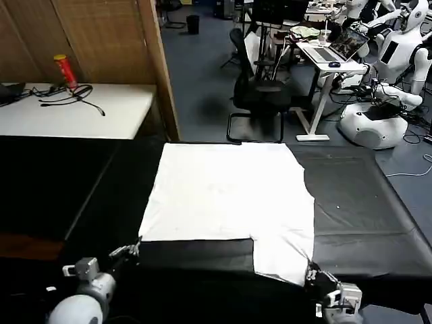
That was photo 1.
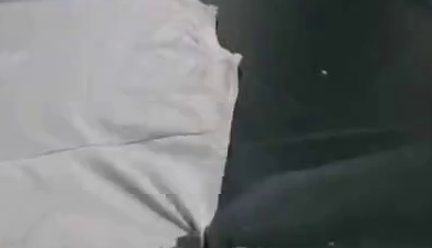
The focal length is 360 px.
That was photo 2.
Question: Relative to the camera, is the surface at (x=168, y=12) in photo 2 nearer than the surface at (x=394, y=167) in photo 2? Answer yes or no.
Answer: no

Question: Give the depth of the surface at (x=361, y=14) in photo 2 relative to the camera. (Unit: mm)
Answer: 489 millimetres

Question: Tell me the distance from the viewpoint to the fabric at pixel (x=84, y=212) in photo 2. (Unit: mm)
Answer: 220 millimetres

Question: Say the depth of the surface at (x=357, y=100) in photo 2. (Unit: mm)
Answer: 334 millimetres

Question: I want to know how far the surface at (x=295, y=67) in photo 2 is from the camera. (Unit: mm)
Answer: 378 millimetres

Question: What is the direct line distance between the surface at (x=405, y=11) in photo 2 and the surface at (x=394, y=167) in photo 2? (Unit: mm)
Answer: 311 millimetres

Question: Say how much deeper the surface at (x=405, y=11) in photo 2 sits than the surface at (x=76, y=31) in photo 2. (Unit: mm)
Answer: 69 millimetres

